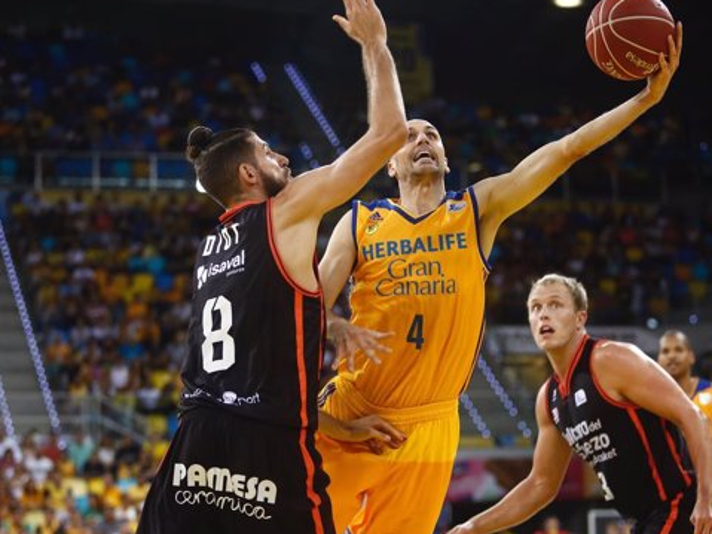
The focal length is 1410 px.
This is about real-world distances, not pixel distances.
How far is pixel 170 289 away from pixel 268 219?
57.5 feet

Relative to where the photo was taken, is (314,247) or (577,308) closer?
(314,247)

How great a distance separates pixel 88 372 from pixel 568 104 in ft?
43.3

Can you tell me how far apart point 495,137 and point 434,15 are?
9.28ft

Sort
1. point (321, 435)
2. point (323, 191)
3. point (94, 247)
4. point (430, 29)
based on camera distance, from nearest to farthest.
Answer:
point (323, 191)
point (321, 435)
point (94, 247)
point (430, 29)

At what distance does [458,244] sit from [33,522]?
1105cm

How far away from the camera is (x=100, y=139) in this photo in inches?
997

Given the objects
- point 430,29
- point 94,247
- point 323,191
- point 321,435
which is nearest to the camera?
point 323,191

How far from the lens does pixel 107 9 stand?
27426 millimetres

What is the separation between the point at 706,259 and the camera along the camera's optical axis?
25121 millimetres

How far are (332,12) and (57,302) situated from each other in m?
7.84

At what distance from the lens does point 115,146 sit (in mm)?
25151

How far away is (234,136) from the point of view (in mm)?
4941

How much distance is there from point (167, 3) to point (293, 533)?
23.0 meters

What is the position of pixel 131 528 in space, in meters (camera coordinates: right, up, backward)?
(-2.43, -2.83, -15.33)

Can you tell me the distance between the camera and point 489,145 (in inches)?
1070

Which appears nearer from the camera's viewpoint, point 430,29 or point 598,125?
point 598,125

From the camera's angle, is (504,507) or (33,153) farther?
(33,153)

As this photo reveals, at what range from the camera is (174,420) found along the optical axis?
18.7m

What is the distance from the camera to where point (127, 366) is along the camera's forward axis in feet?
65.9

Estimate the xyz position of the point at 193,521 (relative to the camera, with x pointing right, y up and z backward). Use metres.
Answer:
(-0.52, -0.81, -4.52)

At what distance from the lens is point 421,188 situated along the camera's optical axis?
20.0ft

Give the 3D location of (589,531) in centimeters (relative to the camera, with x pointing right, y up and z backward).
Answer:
(289, -328, -1740)
